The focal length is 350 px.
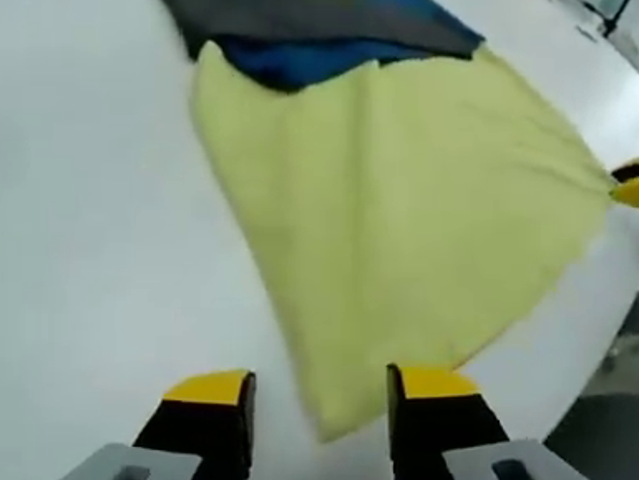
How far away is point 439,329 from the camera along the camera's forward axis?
0.152 metres

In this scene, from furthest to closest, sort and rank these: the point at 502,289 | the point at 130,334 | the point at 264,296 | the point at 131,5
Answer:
the point at 131,5 > the point at 502,289 > the point at 264,296 > the point at 130,334

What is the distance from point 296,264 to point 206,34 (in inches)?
6.83

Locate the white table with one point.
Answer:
(15, 191)

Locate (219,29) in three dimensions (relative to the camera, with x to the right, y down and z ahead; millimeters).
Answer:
(-71, -147, 210)

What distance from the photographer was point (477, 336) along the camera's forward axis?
155 mm

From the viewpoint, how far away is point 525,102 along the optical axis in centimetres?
29.4

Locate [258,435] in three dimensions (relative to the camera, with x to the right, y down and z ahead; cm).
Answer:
(-2.2, 7.2, 11.4)

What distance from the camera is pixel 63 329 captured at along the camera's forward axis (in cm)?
11.1

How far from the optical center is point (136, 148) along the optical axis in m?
0.159

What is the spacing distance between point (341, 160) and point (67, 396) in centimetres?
17.3

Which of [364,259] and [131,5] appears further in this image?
[131,5]

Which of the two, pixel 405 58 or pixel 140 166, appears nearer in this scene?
pixel 140 166

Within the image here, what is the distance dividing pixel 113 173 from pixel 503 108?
1.002ft

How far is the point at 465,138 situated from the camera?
0.228m

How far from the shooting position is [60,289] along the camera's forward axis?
0.117m

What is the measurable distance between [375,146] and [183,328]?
14.2 cm

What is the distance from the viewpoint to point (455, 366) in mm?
145
